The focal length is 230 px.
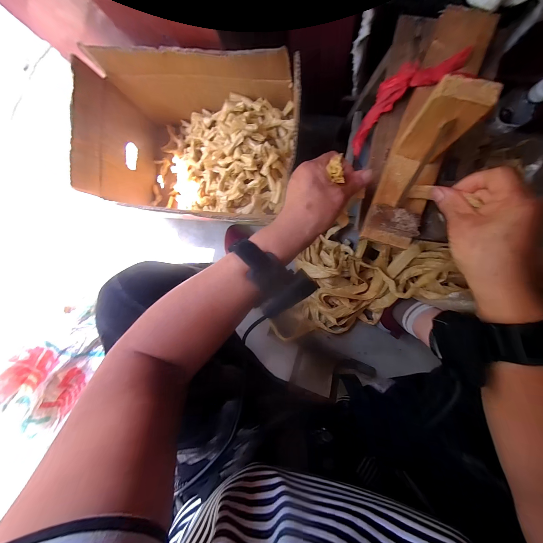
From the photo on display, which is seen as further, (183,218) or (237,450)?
(183,218)

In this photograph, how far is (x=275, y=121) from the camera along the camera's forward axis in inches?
20.49

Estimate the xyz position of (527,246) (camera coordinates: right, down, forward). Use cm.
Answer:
(22.0, -2.1, 19.6)

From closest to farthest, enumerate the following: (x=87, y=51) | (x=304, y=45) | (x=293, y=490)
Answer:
(x=293, y=490), (x=87, y=51), (x=304, y=45)

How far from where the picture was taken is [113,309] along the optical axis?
26.7cm

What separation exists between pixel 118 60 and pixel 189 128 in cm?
20.4

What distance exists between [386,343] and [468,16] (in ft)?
2.207

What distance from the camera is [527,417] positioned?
0.202 meters

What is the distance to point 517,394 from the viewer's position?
0.207m

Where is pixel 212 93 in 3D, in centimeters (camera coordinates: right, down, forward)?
(-13.8, -41.5, 53.1)

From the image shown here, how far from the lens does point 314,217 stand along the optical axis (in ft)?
0.772

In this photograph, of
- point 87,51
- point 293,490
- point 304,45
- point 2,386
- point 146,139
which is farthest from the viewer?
point 146,139

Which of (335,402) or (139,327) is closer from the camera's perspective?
(139,327)

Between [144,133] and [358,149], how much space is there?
2.058ft

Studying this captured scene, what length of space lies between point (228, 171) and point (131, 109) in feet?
1.164

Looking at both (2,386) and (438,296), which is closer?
(2,386)

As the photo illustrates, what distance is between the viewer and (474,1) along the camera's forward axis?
0.869 feet

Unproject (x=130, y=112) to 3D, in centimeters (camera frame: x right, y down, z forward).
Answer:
(-37.0, -41.6, 59.8)

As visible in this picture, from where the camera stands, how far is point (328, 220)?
24.1 centimetres

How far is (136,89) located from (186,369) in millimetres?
673

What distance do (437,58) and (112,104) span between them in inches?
25.83

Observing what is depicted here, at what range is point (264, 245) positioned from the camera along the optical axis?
23.4cm

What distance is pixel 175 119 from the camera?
0.651 metres
